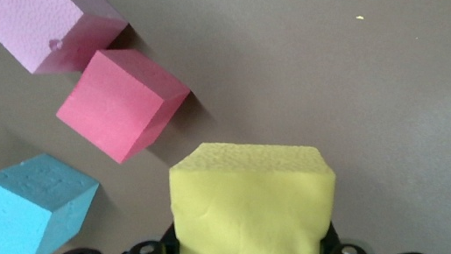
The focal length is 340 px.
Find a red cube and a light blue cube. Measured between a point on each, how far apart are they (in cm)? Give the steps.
Red cube: pixel (120, 103), depth: about 24.2 cm
Light blue cube: pixel (39, 209), depth: about 25.7 cm
Offset in the image plane: about 10.7 cm
Depth offset = 25.7 - 24.2 = 1.5 cm
Distance = sqrt(offset in the image plane^2 + depth offset^2) = sqrt(10.7^2 + 1.5^2) = 10.8 cm
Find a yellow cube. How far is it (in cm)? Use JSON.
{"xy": [251, 225], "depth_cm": 12.4}
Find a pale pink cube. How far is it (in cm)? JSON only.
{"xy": [55, 11], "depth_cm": 23.4}
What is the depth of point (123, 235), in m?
0.32
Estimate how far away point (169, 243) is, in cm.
12.3
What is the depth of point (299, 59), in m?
0.28
